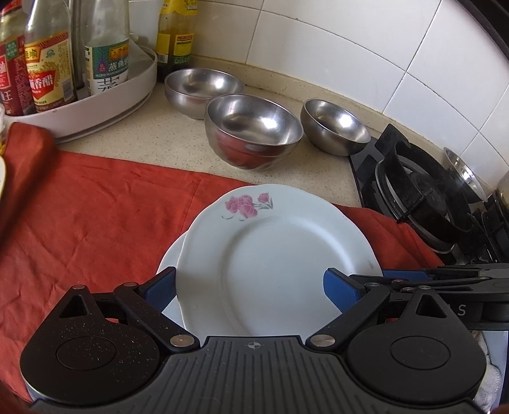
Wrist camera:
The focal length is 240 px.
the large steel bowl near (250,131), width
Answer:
97 mm.
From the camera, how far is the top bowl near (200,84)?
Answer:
322 mm.
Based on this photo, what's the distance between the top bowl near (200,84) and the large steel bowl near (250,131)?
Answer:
133 mm.
